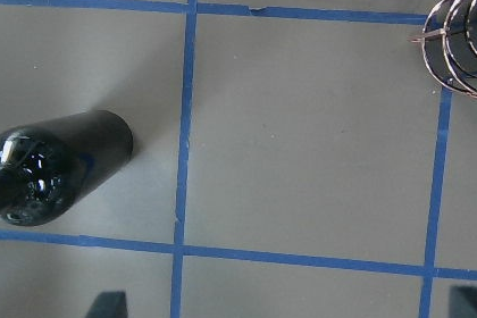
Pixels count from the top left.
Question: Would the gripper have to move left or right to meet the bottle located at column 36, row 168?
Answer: Looks like left.

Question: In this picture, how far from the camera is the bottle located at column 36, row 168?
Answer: The camera is 0.351 m from the bottle located at column 36, row 168.

